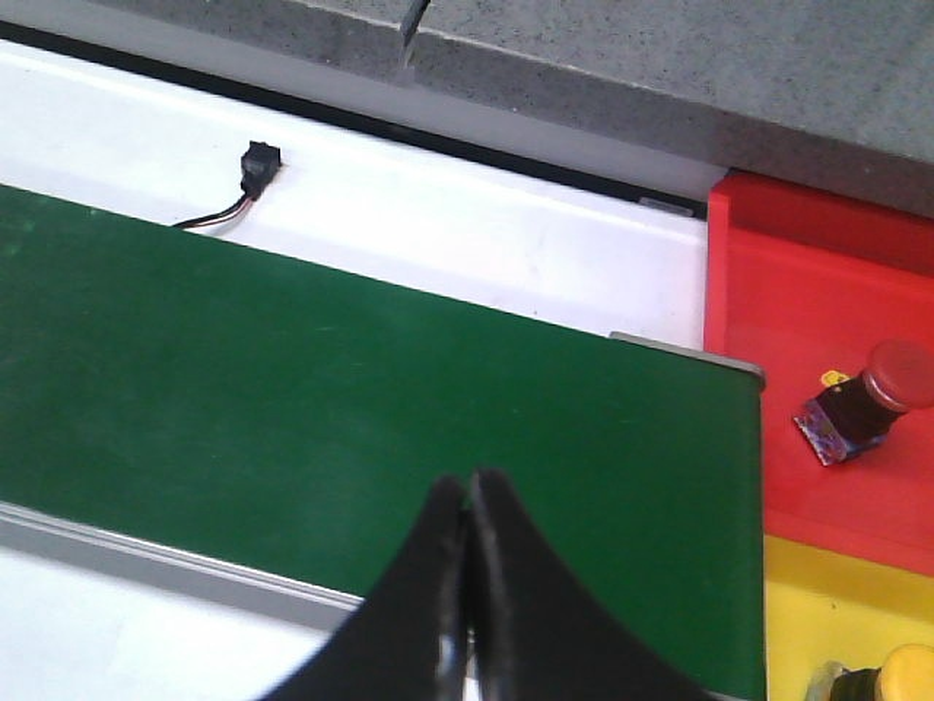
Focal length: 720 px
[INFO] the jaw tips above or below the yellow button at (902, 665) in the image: above
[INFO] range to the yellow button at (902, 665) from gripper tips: 9.7 inches
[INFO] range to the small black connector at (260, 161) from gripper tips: 16.0 inches
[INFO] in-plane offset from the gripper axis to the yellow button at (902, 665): 6.4 inches right, 5.7 inches down
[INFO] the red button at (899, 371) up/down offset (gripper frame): 2.8 inches down
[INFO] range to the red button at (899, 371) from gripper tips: 12.5 inches
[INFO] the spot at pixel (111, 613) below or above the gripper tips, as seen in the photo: below
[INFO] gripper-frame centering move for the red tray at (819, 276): 9.2 inches right, 2.5 inches down
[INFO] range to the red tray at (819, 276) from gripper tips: 17.6 inches
